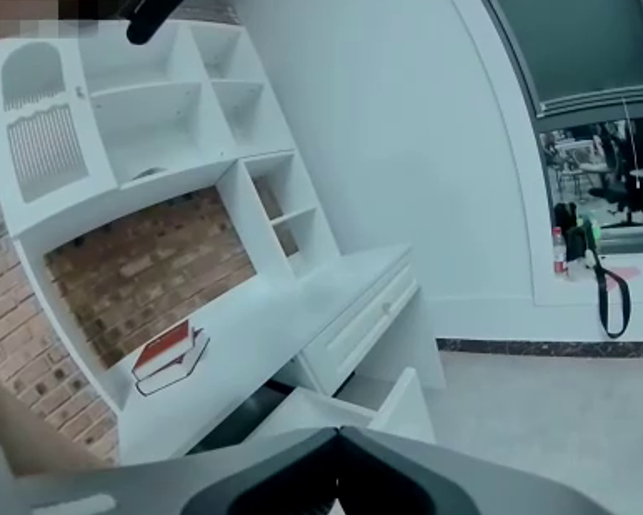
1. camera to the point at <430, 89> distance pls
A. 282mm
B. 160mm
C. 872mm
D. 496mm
C.
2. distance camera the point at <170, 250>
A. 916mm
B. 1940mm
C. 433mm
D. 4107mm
A.
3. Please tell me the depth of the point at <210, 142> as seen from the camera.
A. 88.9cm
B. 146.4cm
A.
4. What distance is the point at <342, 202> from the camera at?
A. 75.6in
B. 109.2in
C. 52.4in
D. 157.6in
C.
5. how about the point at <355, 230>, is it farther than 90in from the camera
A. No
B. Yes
A.
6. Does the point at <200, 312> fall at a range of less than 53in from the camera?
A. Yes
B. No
A.
